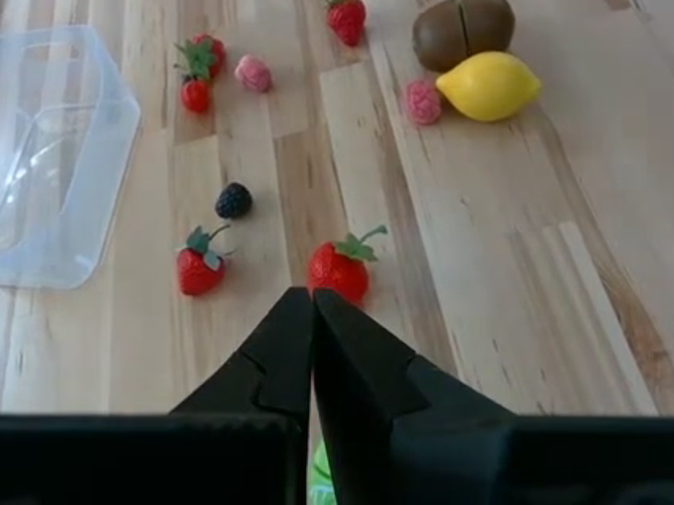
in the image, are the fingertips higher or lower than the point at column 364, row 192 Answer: lower
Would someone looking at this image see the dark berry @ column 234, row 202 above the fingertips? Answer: yes
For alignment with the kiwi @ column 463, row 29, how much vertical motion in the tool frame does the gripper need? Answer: 6.3 cm up
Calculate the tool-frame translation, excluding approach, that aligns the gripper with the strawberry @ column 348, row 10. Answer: 4.5 cm to the right, then 7.7 cm up
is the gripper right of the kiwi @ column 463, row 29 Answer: no
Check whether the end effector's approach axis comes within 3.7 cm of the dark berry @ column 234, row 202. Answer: no
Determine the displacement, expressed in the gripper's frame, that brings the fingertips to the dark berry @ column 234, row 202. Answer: 3.7 cm to the left, then 4.9 cm down, then 23.8 cm forward
